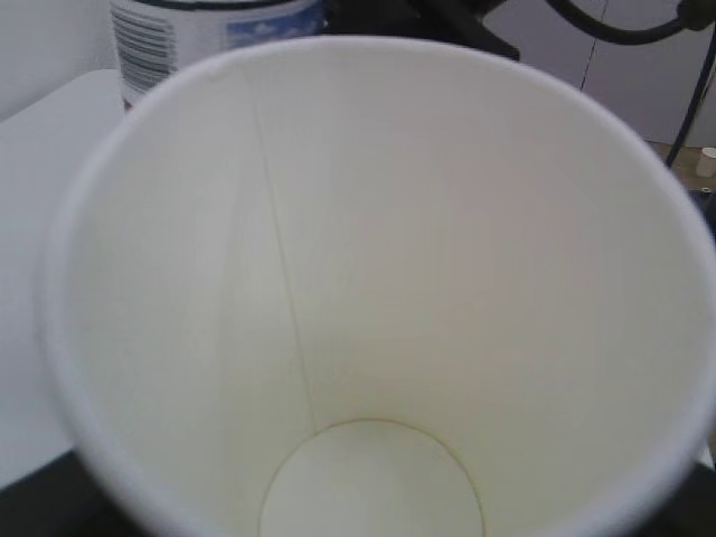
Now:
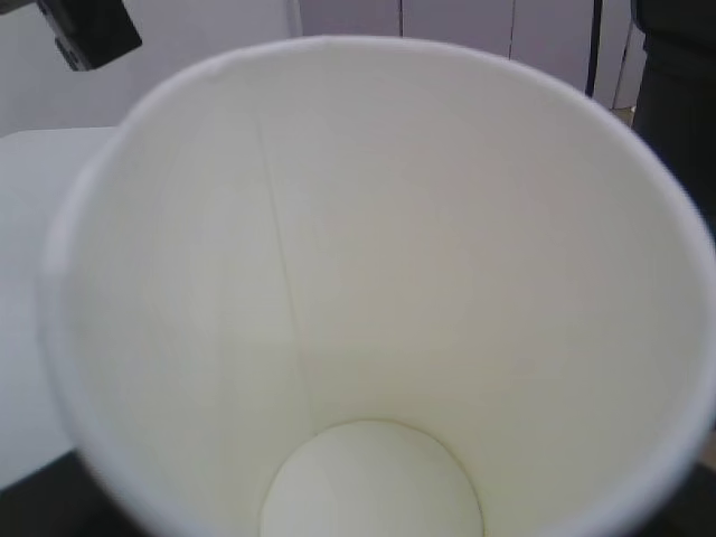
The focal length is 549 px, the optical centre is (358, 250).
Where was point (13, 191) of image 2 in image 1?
[92, 127]
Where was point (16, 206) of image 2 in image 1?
[93, 141]
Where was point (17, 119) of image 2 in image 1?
[102, 57]
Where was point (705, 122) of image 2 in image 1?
out of view
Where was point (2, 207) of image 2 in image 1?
[80, 140]
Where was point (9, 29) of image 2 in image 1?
out of view
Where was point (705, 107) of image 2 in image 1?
out of view
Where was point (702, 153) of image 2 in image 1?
out of view
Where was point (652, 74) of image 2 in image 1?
out of view
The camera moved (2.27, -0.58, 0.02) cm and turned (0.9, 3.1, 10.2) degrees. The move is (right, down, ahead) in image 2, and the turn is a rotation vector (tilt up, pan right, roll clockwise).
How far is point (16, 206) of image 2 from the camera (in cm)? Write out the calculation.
In image 1: (93, 141)
Lens distortion: small
Corrected for the turn = (93, 141) rotated by (-0.9, -3.1, -10.2) degrees = (41, 199)
Disparity in x = 41 - 16 = 25 px
Pixels from centre = 41 - 358 = -317 px
Depth = (focal length * move right - pixels from centre * move ahead) / disparity = (549 * 2.27 - (-317) * 0.02) / 25 = (1246.23 - (-6.34)) / 25 = 1252.57 / 25 = 50.1 cm
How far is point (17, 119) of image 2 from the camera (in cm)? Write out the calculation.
In image 1: (102, 57)
Lens distortion: small
Corrected for the turn = (102, 57) rotated by (-0.9, -3.1, -10.2) degrees = (36, 113)
Disparity in x = 36 - 17 = 19 px
Pixels from centre = 36 - 358 = -322 px
Depth = (focal length * move right - pixels from centre * move ahead) / disparity = (549 * 2.27 - (-322) * 0.02) / 19 = (1246.23 - (-6.44)) / 19 = 1252.67 / 19 = 65.9 cm
